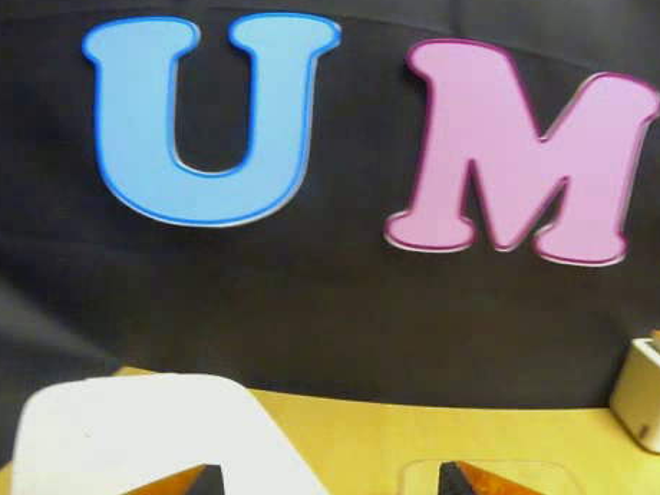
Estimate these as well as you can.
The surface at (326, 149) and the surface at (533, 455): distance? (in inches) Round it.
24 in

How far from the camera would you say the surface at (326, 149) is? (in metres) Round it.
0.55 m

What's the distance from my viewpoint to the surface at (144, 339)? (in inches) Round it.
26 in

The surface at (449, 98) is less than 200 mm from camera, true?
no

